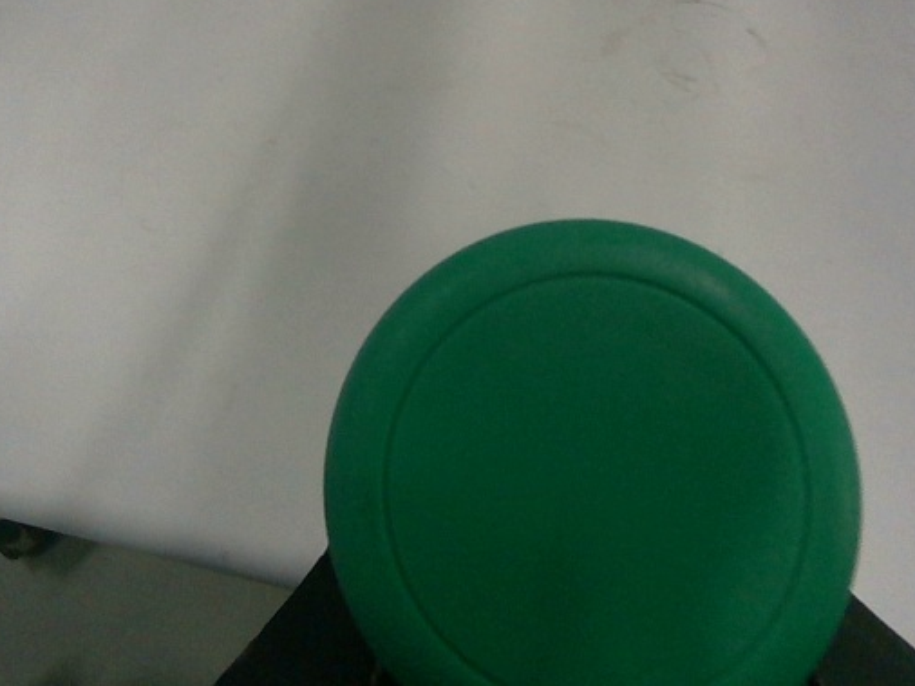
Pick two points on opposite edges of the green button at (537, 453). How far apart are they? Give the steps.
Real size: about 4.6 cm
Edges: (328, 453), (852, 453)
Size in the image = 852 - 328 = 524 px
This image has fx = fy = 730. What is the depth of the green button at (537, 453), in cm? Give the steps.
Depth = focal length * real size / size in the image = 730 * 4.6 / 524 = 6.4 cm
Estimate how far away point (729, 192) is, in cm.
29.8
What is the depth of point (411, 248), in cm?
27.6
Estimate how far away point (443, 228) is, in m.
0.281
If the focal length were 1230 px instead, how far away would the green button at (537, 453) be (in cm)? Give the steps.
Depth = focal length * real size / size in the image = 1230 * 4.6 / 524 = 10.8 cm
